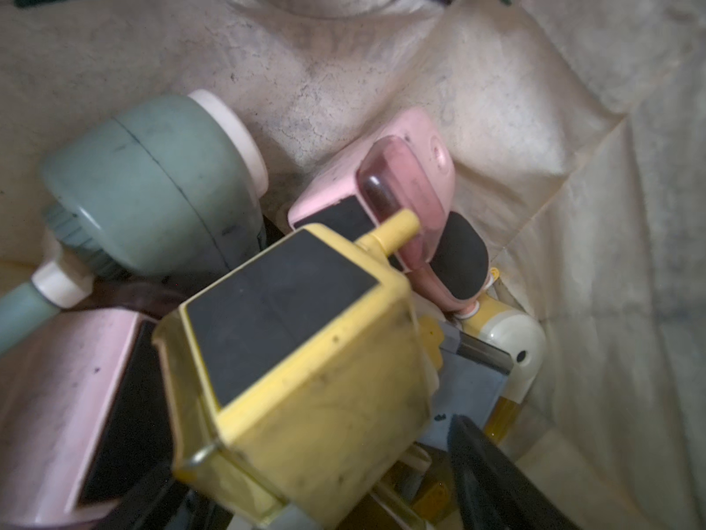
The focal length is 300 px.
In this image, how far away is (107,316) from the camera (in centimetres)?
8.6

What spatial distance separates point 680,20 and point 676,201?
0.128 ft

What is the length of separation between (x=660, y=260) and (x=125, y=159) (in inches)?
6.40

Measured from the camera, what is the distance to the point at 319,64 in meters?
0.143

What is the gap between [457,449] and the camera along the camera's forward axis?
93 mm

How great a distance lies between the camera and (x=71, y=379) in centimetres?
7.9

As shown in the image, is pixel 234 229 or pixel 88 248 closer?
pixel 88 248

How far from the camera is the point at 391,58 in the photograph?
0.143 metres

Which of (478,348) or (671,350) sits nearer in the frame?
(671,350)

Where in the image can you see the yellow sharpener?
(304, 367)

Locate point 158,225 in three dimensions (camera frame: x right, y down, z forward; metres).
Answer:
(-0.067, -0.013, 0.098)

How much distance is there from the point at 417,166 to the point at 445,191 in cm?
1.9

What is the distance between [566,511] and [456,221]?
14.2 centimetres

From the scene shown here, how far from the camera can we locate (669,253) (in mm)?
84

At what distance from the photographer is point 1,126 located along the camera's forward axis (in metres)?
0.083

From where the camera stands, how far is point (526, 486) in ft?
0.226

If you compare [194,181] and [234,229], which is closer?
[194,181]

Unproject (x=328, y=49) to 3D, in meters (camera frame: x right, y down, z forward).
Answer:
(-0.012, -0.094, 0.137)
